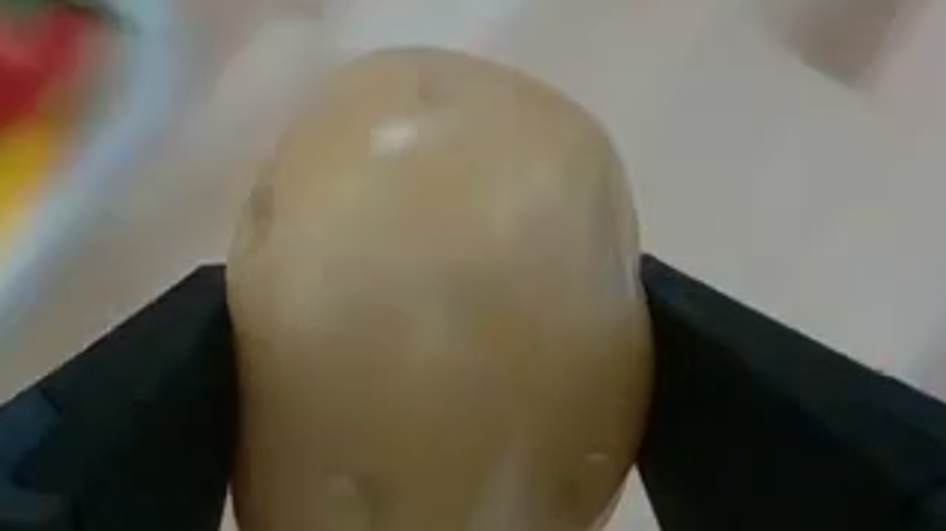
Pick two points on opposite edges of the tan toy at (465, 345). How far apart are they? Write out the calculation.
Real size ≈ 3.9 cm
Opposite edges: (236, 354), (648, 338)
Size in pixels = √((648 − 236)² + (354 − 338)²) = 412 px
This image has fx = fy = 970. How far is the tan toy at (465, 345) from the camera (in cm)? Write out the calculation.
Distance = focal length × real size ÷ size in pixels = 970 × 3.9 ÷ 412 = 9.2 cm
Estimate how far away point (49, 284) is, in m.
0.225
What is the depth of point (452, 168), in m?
0.089
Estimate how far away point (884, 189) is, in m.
0.252
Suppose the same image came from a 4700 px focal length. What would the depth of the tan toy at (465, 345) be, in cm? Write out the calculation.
Distance = focal length × real size ÷ size in pixels = 4700 × 3.9 ÷ 412 = 44.5 cm
